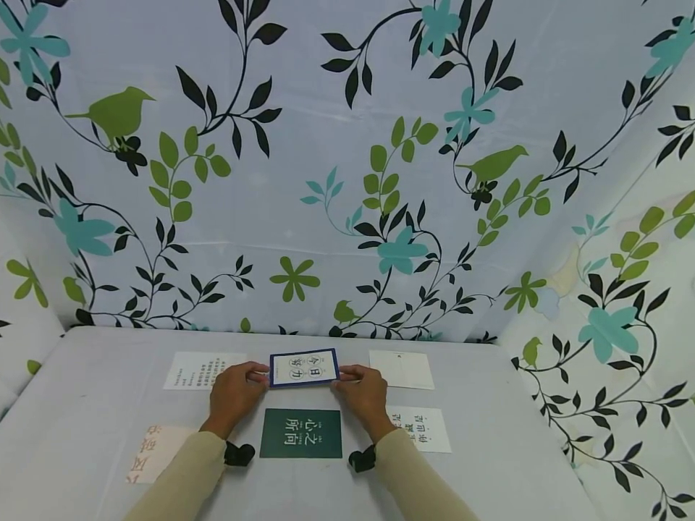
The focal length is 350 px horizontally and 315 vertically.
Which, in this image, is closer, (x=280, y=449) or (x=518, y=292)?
(x=280, y=449)

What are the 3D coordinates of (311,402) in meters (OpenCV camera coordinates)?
(-0.070, 0.310, 0.686)

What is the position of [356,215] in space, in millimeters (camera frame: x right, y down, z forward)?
(16, -91, 628)

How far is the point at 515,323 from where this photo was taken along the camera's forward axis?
0.873 metres

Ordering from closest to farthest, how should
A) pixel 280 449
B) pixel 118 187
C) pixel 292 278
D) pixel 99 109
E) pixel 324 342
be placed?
pixel 99 109 → pixel 118 187 → pixel 280 449 → pixel 292 278 → pixel 324 342

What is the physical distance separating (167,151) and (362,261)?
1.297ft

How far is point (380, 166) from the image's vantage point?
57.1 cm

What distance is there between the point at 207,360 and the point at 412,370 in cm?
44.6

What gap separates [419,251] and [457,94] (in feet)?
1.041

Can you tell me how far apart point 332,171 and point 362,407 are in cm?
45.3

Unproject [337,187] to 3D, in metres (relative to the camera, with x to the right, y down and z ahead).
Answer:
(-0.017, -0.136, 0.586)

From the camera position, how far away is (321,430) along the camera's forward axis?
646 mm

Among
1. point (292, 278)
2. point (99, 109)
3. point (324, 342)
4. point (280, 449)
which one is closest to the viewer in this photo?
point (99, 109)

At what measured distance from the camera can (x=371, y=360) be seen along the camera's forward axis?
79.4 centimetres

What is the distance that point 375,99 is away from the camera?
49.8 centimetres

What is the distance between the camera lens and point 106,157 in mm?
505

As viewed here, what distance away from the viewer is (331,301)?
77.0 centimetres

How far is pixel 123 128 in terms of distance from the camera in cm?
48.4

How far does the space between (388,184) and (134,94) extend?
1.277ft

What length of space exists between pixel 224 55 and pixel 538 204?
57.6cm

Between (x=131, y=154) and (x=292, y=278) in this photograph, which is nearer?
(x=131, y=154)

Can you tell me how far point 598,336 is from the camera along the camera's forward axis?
645mm

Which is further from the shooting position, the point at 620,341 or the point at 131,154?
the point at 620,341
